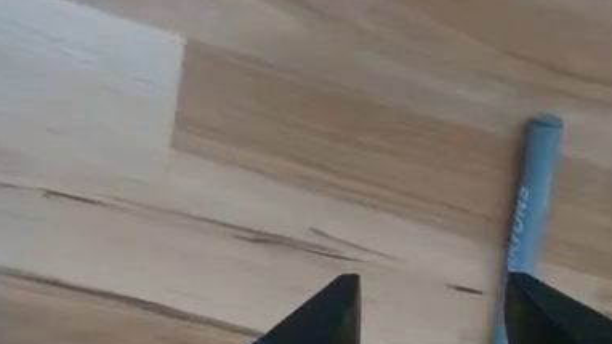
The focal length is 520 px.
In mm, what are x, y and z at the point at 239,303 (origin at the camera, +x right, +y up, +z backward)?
(-21, -43, -172)

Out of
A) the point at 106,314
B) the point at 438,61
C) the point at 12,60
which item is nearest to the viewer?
the point at 438,61

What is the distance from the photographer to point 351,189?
0.150m

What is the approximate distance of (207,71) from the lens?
0.146m

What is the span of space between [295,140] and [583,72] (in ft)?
0.258

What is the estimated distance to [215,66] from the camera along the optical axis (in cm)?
14.5

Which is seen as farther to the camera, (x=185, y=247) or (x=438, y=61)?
(x=185, y=247)

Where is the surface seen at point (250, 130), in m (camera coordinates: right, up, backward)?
(-0.015, 0.011, -0.150)

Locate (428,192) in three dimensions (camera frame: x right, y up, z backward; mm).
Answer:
(35, -6, -146)

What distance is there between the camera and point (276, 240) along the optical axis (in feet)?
0.529

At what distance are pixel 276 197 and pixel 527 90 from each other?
7.7 centimetres

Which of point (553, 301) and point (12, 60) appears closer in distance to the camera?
point (553, 301)

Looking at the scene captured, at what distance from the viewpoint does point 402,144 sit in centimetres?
14.2

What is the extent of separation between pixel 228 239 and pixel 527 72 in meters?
0.099

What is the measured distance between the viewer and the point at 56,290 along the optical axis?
183 mm

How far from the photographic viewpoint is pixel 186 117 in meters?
0.152

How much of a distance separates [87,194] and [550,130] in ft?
0.444

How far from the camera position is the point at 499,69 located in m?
0.130

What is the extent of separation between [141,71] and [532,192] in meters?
0.112

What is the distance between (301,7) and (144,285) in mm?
102

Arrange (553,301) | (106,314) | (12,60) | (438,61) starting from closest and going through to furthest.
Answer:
(553,301), (438,61), (12,60), (106,314)

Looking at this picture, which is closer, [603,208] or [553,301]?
[553,301]

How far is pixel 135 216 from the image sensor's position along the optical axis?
0.167 meters
